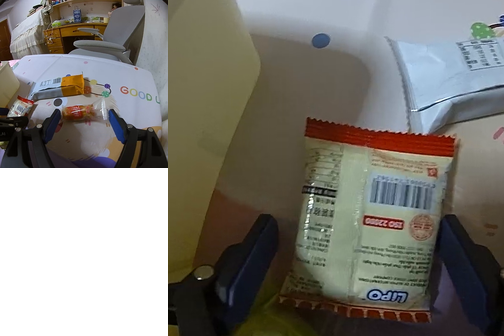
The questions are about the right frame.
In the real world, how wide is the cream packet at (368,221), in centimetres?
Approximately 5.8cm.
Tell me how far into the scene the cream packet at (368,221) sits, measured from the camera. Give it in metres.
Approximately 0.109m.
